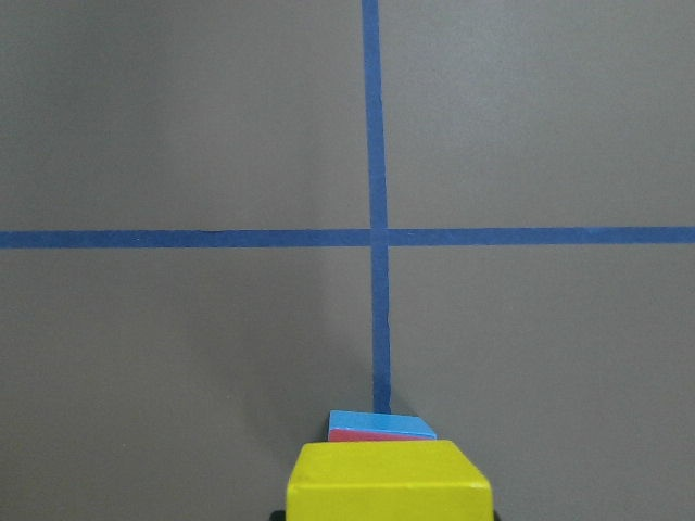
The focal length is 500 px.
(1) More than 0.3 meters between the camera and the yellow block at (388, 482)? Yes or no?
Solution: no
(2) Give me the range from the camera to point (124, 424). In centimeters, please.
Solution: 27.2
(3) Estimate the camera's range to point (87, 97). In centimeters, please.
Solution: 29.1
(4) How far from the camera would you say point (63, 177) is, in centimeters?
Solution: 28.5
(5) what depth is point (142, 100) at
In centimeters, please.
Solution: 29.1
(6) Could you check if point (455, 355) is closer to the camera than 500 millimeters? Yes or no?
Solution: yes
